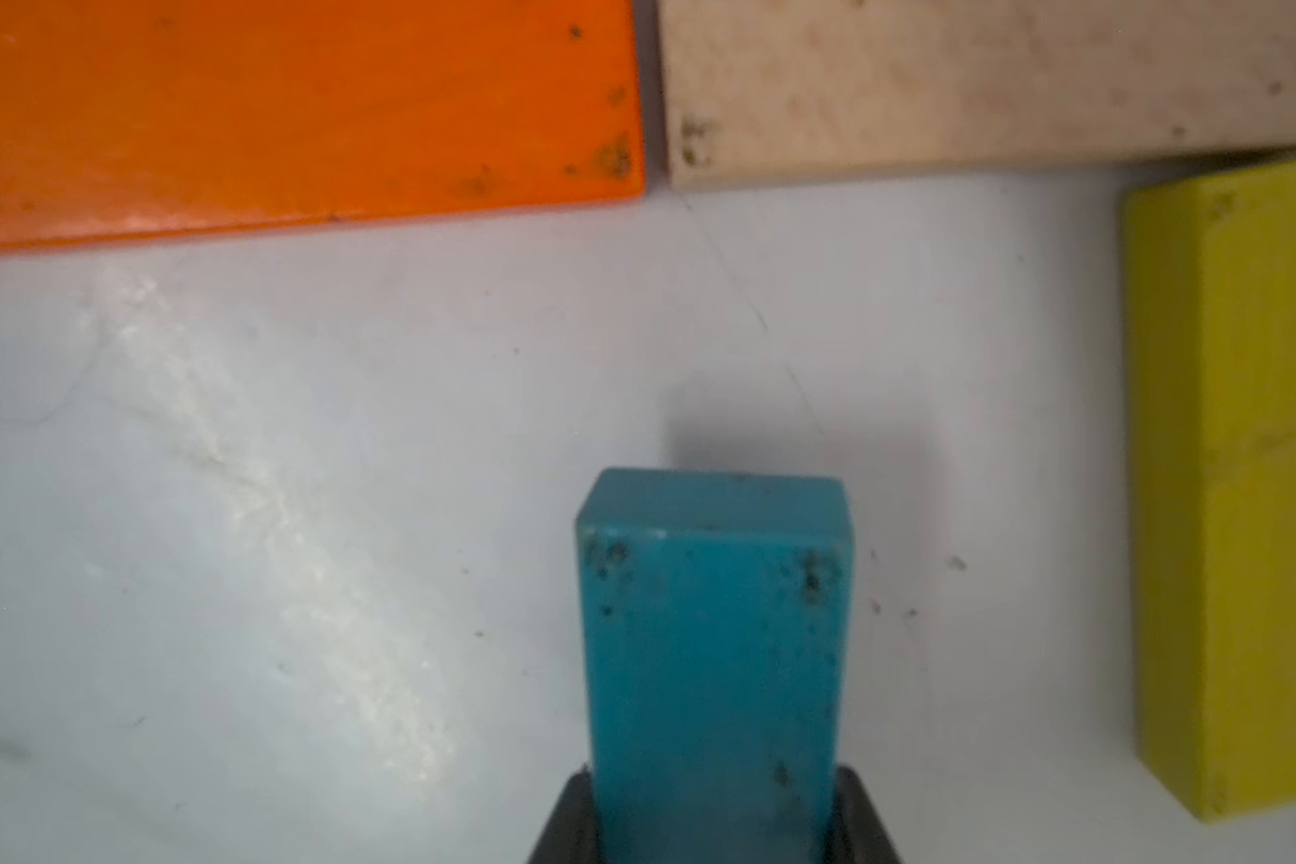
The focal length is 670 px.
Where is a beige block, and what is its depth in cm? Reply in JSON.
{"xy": [910, 12], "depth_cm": 7.4}
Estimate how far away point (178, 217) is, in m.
0.073
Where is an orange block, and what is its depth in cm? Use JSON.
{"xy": [99, 78], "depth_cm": 6.9}
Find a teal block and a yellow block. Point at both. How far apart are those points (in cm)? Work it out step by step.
Teal block: pixel (716, 561), depth ≈ 6.7 cm
Yellow block: pixel (1265, 254), depth ≈ 8.5 cm
Gap in the image plane ≈ 7.7 cm
Depth gap = 8.5 - 6.7 = 1.8 cm
Total distance = √(gap in the image plane² + depth gap²) = √(7.7² + 1.8²) = 7.9 cm
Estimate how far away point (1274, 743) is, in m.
0.103
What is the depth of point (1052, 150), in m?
0.080
